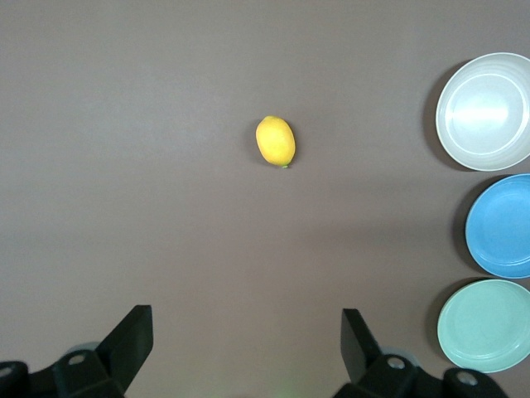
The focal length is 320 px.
To grasp the lemon, the gripper must open about 6 cm.
Lengthwise, the lemon comes in at around 9 cm.
